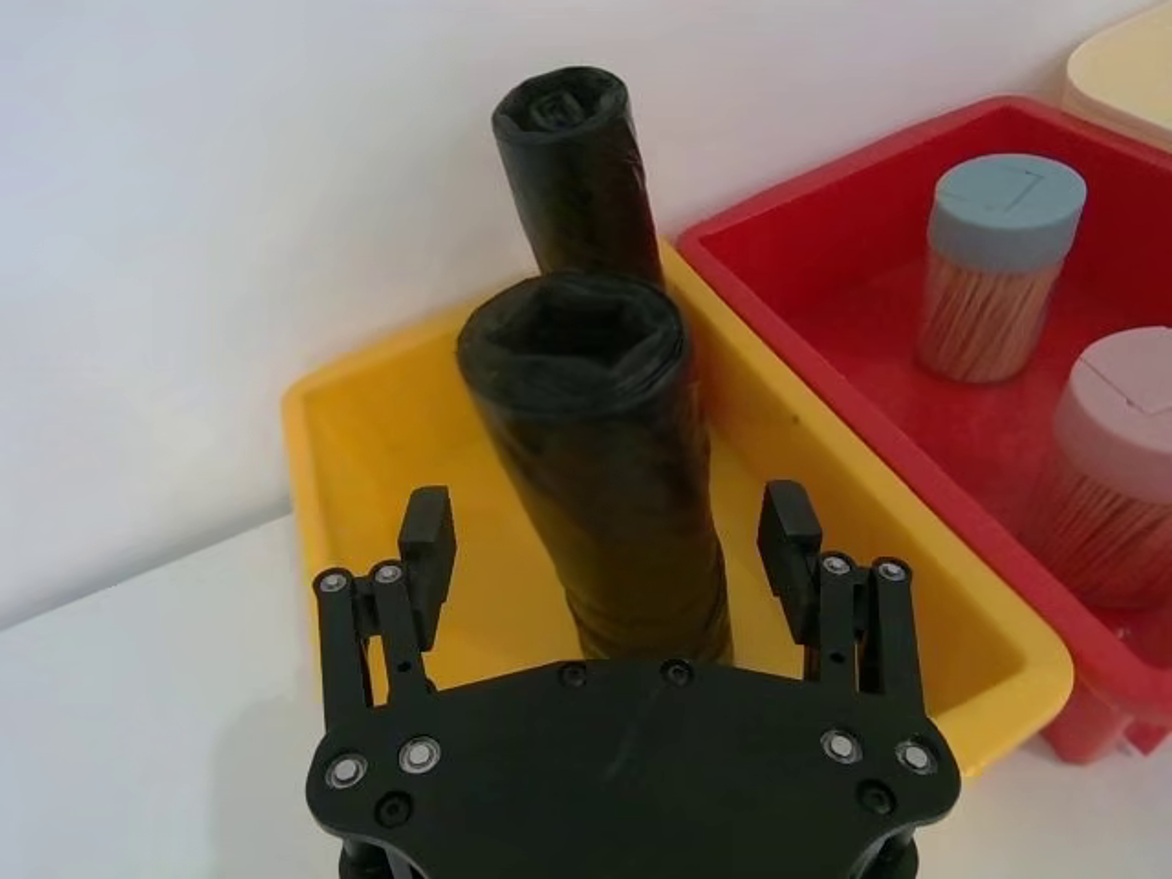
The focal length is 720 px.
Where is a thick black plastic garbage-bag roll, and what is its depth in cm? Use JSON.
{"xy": [596, 442], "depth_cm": 13.8}
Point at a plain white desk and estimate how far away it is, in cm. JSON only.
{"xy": [129, 735], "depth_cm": 30.4}
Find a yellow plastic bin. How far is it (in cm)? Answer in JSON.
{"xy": [368, 460], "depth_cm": 34.7}
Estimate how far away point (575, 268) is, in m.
0.235
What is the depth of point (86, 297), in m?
0.284
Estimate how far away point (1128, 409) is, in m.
0.199
